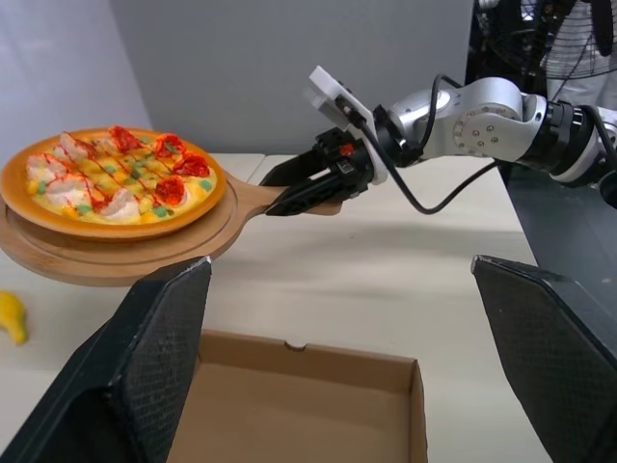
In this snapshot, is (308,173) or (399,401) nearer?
(399,401)

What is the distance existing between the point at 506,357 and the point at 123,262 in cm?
23.3

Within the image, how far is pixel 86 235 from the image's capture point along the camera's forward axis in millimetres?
241

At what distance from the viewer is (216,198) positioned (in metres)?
0.300

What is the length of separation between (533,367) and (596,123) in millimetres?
322

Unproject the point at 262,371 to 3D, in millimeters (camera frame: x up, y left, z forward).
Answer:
(-115, 39, 315)

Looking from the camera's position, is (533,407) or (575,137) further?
(575,137)

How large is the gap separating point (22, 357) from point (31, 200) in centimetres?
18.8

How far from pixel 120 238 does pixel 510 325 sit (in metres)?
0.236

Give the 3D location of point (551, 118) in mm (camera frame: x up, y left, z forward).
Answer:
(95, -201, 314)

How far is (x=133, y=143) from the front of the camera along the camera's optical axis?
32.4cm

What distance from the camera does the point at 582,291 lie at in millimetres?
71

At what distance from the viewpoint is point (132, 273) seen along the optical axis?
24.7cm

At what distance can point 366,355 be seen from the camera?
10.92 inches

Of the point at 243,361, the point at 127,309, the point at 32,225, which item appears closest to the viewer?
the point at 127,309

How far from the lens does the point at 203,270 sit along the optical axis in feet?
0.312

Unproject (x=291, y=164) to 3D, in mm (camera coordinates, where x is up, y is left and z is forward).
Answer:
(64, 17, 358)

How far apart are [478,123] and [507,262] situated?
26.1cm

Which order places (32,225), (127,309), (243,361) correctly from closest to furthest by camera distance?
1. (127,309)
2. (32,225)
3. (243,361)

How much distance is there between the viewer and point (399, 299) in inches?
14.99

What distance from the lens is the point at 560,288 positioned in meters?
0.072

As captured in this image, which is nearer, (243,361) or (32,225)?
(32,225)

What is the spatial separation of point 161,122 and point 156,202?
0.607 m
